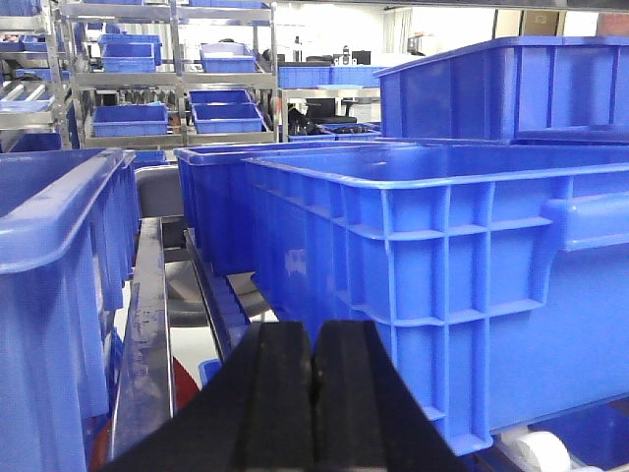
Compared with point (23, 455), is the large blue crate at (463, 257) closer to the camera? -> no
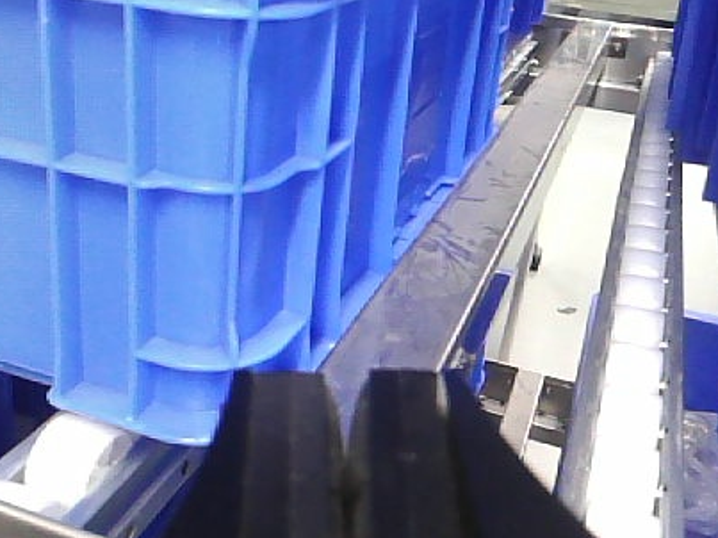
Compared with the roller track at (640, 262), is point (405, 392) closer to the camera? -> yes
